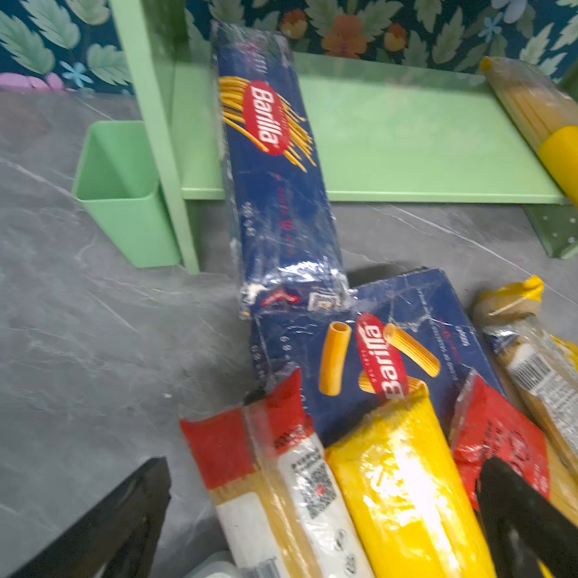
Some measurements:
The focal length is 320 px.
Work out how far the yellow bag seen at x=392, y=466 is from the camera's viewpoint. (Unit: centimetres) Close to 22.4 cm.
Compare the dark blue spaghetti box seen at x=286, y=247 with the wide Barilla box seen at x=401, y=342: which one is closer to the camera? It looks like the dark blue spaghetti box is nearer.
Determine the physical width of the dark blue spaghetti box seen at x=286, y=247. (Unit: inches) Around 2.6 in, I'd say.
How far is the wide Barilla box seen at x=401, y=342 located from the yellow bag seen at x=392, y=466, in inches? I get 4.0 in.
